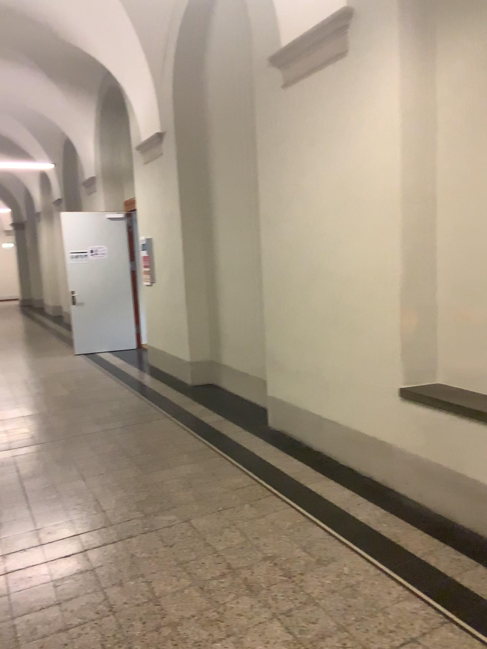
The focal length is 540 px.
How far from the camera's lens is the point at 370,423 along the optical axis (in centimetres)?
361

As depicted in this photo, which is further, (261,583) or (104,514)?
(104,514)

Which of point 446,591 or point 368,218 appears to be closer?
point 446,591

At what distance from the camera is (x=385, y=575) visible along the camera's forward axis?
8.38ft

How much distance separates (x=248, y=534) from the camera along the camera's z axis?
297 centimetres

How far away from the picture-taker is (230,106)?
16.0ft

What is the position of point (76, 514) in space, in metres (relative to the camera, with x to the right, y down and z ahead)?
(-1.02, 1.21, 3.30)

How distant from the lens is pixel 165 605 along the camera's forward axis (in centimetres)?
240

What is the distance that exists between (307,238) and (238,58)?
72.2 inches

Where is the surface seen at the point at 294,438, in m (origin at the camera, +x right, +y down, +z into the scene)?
(0.43, 1.00, 4.44)

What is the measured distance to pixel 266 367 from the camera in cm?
482

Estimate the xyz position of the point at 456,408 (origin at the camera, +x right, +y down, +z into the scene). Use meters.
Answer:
(1.17, 0.50, 2.94)

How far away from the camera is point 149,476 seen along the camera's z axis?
3.81 meters

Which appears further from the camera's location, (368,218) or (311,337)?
(311,337)

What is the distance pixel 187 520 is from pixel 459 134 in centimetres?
272

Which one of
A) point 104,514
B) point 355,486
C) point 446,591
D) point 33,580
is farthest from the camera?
point 355,486

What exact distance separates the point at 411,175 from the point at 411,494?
1.93m

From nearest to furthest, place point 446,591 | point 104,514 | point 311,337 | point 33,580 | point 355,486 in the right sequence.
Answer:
point 446,591
point 33,580
point 104,514
point 355,486
point 311,337

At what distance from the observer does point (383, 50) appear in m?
3.18

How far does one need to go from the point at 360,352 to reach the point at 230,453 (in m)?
1.33

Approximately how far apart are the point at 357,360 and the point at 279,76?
7.40 ft

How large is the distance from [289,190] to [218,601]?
115 inches

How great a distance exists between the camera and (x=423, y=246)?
3266 millimetres
